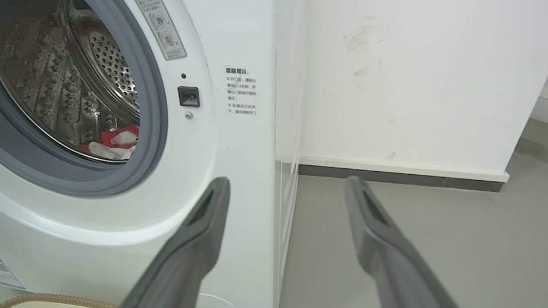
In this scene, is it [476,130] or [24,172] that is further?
[476,130]

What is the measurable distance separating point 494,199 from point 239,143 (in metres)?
0.98

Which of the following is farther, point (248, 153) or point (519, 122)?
point (519, 122)

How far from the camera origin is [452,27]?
750mm

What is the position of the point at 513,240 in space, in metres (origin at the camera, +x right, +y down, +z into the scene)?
(0.664, 0.240, 0.770)

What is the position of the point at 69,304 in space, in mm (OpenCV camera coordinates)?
(-342, 251, 479)

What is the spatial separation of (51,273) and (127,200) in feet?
0.92

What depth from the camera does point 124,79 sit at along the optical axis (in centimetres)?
78.2

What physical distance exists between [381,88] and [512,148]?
1.477 feet

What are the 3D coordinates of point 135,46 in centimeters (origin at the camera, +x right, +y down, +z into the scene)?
(-14.5, -11.3, 31.7)

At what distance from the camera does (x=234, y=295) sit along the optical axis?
48.8cm

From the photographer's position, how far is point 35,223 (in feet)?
1.59

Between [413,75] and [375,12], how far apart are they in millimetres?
205

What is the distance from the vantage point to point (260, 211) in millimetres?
379

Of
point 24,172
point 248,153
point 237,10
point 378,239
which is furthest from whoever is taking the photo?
point 24,172

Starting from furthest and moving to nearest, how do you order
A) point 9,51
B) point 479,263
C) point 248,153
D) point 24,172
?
point 479,263 > point 9,51 > point 24,172 > point 248,153

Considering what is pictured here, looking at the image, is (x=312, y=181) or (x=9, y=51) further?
(x=312, y=181)

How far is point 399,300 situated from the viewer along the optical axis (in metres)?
0.07

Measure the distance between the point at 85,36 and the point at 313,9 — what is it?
571mm

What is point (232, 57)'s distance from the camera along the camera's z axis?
0.940ft

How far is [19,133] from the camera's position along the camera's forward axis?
1.571 feet

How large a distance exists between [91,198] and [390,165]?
0.84 metres

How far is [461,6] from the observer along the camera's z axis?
72.4 centimetres
